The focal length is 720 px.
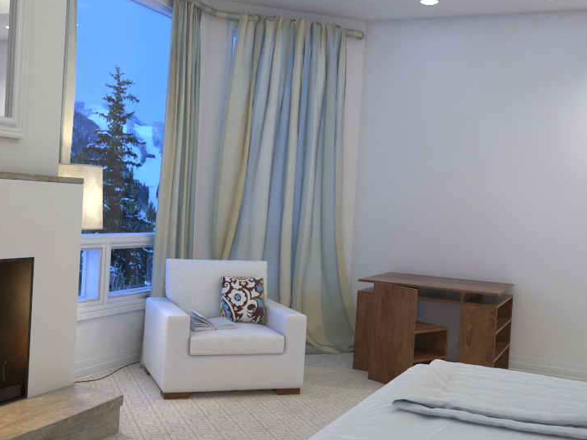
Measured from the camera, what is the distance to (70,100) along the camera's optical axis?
3778 millimetres

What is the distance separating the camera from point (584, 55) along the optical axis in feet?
16.2

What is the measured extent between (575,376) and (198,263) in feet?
8.82

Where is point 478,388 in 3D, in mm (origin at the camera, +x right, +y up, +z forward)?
(563, -516, 2212)

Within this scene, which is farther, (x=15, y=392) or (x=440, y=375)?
(x=15, y=392)

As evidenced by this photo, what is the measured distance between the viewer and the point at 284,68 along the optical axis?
17.3 ft

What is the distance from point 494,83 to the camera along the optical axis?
5180mm

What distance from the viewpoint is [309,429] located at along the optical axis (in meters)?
3.45

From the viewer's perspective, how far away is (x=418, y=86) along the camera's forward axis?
540 centimetres

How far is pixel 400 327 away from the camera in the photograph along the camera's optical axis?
4366mm

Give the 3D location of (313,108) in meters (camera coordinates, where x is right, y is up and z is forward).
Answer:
(0.15, 0.82, 5.32)

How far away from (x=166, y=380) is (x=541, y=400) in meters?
2.21

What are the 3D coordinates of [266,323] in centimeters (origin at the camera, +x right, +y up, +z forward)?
(-16, -62, 432)

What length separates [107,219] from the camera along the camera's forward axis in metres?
4.39

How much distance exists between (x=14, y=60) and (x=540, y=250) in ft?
11.9

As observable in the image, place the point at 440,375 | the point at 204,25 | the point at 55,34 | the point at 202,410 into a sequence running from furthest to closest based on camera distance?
the point at 204,25 > the point at 202,410 > the point at 55,34 > the point at 440,375

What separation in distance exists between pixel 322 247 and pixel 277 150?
0.80 m

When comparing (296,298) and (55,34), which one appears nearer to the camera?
(55,34)

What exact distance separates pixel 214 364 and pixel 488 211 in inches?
94.4

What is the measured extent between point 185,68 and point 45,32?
5.33ft

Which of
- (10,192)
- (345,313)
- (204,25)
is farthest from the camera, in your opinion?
(345,313)

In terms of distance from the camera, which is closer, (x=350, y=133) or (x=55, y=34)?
(x=55, y=34)

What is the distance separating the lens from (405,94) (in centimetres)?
544
